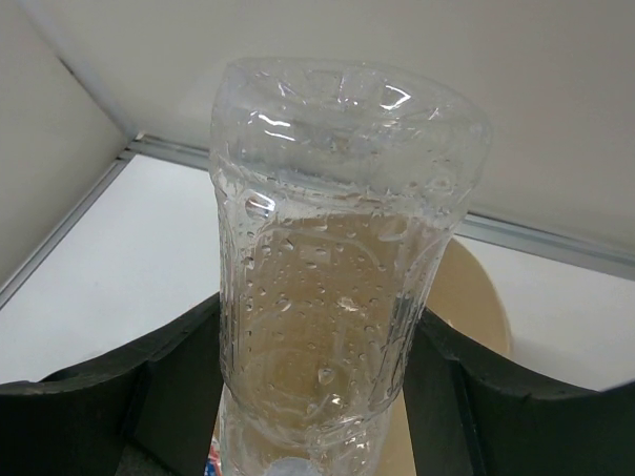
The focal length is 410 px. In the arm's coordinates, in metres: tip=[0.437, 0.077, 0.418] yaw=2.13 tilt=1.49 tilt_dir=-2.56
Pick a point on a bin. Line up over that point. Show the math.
Bin: at (472, 305)
Where the gripper would land: (396, 461)
Offset right in the picture: about 0.083 m
Offset up in the picture: about 0.088 m
Picture right, in the arm's axes = (cos(yaw), sin(yaw)) = (cos(2.13), sin(2.13)) = (-0.531, 0.848)
Picture up, in the arm's axes = (-sin(yaw), cos(yaw)) = (-0.848, -0.531)
Move = offset right * picture right + offset up * picture up = 0.083 * (-0.531, 0.848) + 0.088 * (-0.848, -0.531) = (-0.119, 0.024) m
New position = tip + move = (0.437, 0.077) + (-0.119, 0.024) = (0.318, 0.101) m
Length of the move = sqrt((-0.119)^2 + 0.024^2) = 0.121 m
Already lined up (within 0.02 m)? 0.121 >= 0.02, so no
